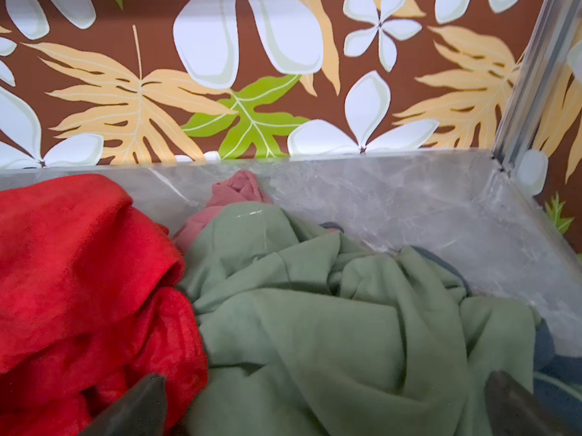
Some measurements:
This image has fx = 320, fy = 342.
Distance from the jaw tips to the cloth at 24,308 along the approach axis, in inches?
1.8 inches
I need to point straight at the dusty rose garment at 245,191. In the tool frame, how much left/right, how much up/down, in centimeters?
Left: 8.9 centimeters and down: 7.2 centimeters
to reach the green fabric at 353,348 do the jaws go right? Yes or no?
Yes
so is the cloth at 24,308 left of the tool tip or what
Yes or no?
Yes
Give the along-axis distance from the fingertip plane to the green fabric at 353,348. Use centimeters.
6.2 centimeters
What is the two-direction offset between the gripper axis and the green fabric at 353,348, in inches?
Right: 0.7 inches and down: 2.2 inches
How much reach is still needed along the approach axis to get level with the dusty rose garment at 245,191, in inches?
11.6 inches
